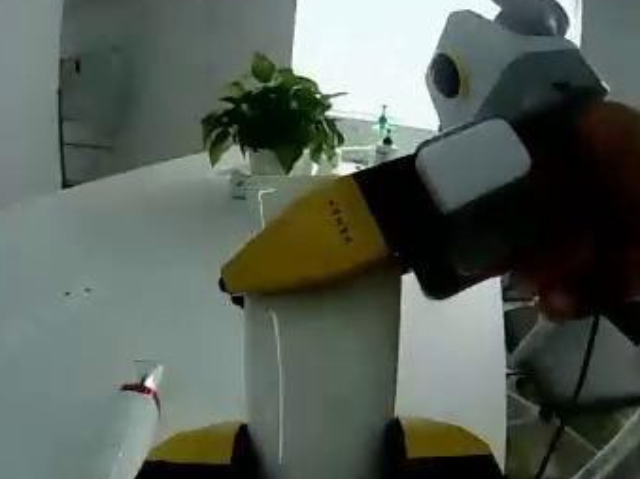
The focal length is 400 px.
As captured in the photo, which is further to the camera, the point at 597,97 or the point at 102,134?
the point at 102,134

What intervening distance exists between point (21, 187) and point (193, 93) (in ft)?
4.54

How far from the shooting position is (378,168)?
0.12 m

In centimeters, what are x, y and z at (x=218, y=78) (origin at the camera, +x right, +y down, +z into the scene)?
(-67.2, -107.3, 243.5)

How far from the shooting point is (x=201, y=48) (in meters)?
2.40

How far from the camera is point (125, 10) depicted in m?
2.46

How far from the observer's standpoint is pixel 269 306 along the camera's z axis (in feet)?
0.36

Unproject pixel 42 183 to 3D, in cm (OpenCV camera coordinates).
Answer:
(-197.2, -39.8, 232.1)

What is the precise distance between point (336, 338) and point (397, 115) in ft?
7.48

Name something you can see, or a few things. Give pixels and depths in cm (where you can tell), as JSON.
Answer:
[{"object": "potted plant", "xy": [274, 115], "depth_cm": 95.3}, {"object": "red collar", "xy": [140, 389], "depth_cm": 32.0}, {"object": "white tube", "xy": [320, 395], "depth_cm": 10.3}, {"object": "office chair", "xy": [595, 347]}]

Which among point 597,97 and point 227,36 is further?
point 227,36

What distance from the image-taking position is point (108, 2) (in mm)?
2482

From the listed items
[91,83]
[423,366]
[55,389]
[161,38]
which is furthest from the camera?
[91,83]

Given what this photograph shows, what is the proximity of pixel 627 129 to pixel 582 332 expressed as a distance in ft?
3.94

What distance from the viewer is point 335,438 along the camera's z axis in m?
0.10

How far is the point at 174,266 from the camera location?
2.078 ft

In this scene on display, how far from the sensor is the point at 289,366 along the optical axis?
10.5cm
